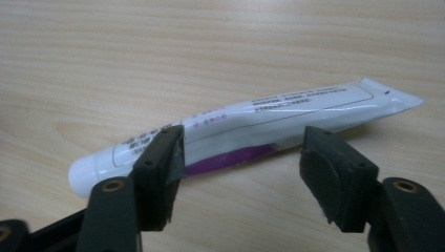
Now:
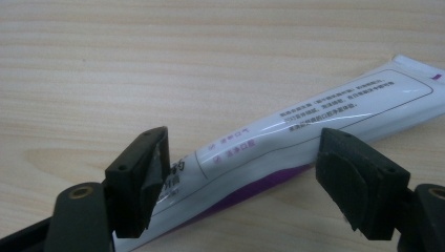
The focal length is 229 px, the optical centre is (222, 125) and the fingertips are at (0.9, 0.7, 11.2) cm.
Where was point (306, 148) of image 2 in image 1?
[268, 129]
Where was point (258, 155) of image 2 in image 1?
[229, 129]
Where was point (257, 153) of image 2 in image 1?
[228, 127]
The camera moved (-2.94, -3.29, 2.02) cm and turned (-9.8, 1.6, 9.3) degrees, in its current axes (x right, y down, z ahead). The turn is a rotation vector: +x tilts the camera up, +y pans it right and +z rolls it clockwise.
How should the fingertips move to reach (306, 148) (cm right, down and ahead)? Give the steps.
Match in image 1: (268, 129)
Lens distortion: small
Corrected for the turn = (268, 129) rotated by (9.8, -1.6, -9.3) degrees = (259, 83)
Disparity in y = 83 - 148 = -65 px
Pixels from centre = 83 - 125 = -42 px
Depth = (focal length * move down - pixels from centre * move ahead) / disparity = (229 * (-3.29) - (-42) * 2.02) / (-65) = (-753.41 - (-84.84)) / (-65) = -668.57 / (-65) = 10.3 cm
Right of the camera = (x - centre x) * depth / focal length = (306 - 222) * 10.3 / 229 = 3.8 cm
Down from the camera = (y - centre y) * depth / focal length = (148 - 125) * 10.3 / 229 = 1.0 cm
From the fingertips = (right, down, depth) - fingertips = (3.8, 1.0, 10.3) - (0.9, 0.7, 11.2) = (2.9, 0.3, -0.9) cm
Between the fingers? maybe
